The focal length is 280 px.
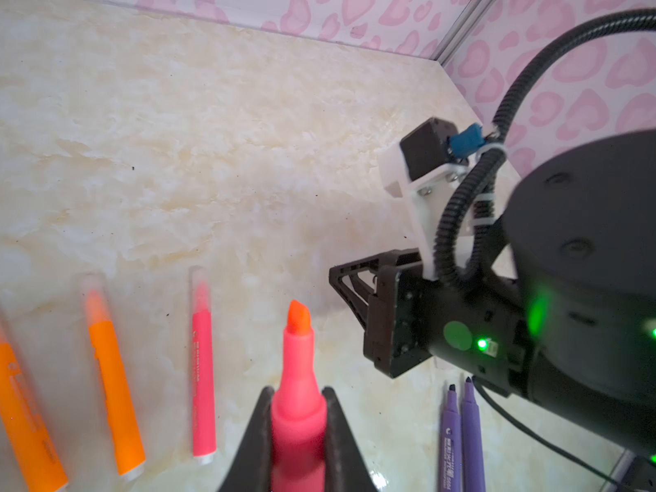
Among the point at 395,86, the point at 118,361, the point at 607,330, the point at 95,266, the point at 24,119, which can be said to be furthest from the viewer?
the point at 395,86

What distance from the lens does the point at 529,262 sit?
8.8 cm

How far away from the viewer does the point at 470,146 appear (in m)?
0.174

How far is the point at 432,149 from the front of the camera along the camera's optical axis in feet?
0.584

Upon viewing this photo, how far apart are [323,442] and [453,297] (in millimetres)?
124

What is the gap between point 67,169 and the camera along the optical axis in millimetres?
224

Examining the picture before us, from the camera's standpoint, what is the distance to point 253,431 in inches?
2.51

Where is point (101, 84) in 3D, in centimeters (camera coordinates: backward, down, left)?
(-27.5, -16.7, 25.0)

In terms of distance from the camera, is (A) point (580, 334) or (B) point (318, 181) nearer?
(A) point (580, 334)

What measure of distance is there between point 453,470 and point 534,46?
0.724m

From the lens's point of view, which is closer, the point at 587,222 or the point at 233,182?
the point at 587,222

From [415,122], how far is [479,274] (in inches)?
16.95

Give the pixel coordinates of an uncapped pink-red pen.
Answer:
[298,354]

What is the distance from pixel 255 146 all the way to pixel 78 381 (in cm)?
27.3

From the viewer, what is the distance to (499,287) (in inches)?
6.22

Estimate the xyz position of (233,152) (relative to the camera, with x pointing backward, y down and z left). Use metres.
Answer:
(-0.315, -0.103, 0.113)

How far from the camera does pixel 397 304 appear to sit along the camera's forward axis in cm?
16.5

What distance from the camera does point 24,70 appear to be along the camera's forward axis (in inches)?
9.55
